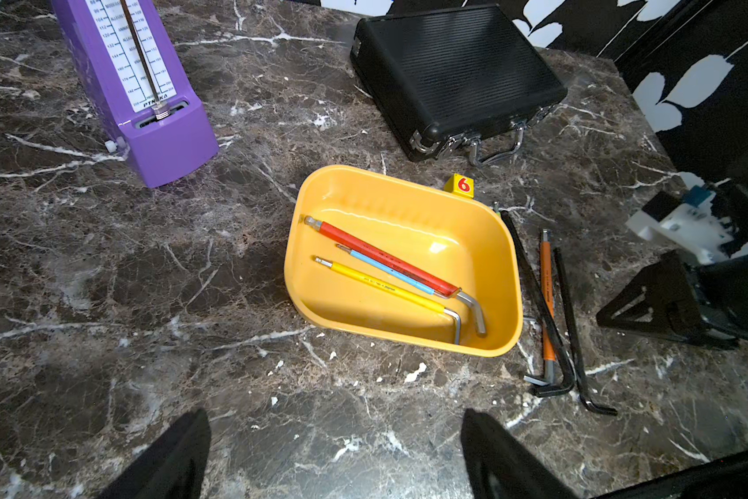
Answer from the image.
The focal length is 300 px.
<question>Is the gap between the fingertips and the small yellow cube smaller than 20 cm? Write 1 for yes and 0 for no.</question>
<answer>0</answer>
